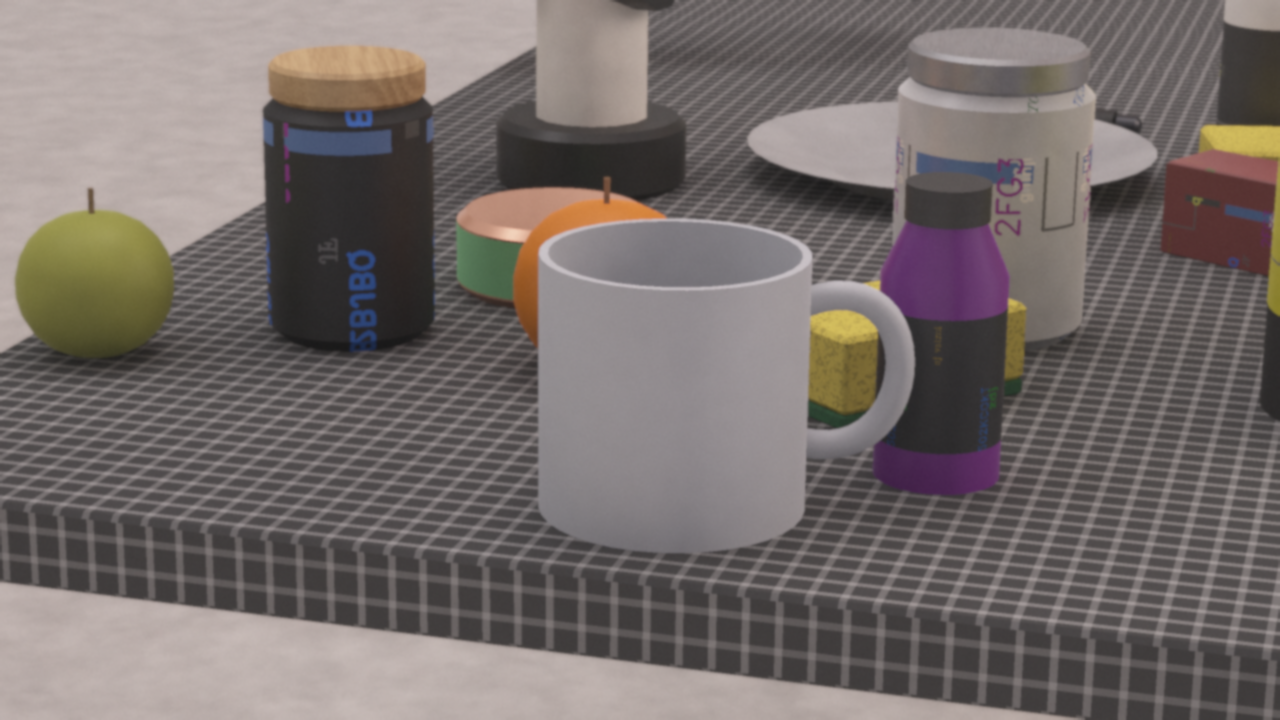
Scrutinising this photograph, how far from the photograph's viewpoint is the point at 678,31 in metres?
1.798

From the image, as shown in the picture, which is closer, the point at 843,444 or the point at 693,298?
the point at 693,298

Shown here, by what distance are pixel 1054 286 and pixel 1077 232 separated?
24 millimetres

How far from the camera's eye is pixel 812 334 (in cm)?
103.4

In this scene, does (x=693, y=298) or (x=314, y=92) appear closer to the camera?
(x=693, y=298)

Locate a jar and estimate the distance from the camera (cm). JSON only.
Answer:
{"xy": [349, 197], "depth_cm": 109.3}

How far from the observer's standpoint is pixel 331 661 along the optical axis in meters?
2.530

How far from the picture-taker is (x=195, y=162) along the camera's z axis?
4.408 meters

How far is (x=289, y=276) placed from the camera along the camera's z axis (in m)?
1.111

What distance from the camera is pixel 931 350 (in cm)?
95.0

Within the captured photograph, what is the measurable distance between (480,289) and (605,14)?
220mm

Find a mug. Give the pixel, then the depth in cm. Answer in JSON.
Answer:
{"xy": [690, 382], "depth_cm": 89.2}

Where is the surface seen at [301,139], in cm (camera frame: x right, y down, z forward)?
(-13.3, -8.7, 108.9)

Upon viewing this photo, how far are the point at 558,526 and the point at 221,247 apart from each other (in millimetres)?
395

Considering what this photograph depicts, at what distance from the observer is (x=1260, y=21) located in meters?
1.377

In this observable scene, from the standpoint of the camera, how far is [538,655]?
2.549 meters

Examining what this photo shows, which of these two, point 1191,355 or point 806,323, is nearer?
point 806,323

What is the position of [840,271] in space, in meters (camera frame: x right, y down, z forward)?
(0.090, -0.040, 1.243)

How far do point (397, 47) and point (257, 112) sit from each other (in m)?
0.632
